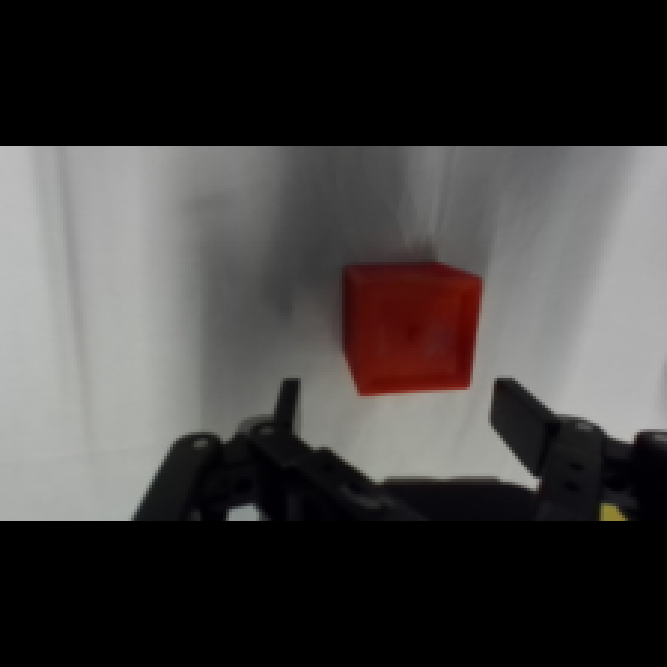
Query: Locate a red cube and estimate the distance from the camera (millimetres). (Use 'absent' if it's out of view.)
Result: (x=412, y=329), 159 millimeters
